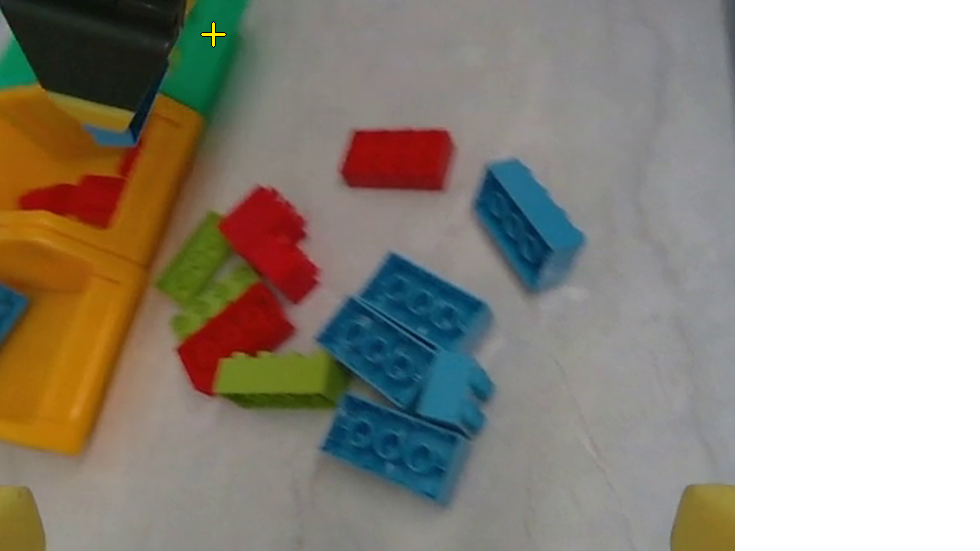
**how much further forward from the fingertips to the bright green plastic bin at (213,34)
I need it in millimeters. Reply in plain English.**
The bright green plastic bin at (213,34): 435 mm.

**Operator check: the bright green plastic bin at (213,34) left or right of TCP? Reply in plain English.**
From what I can see, left.

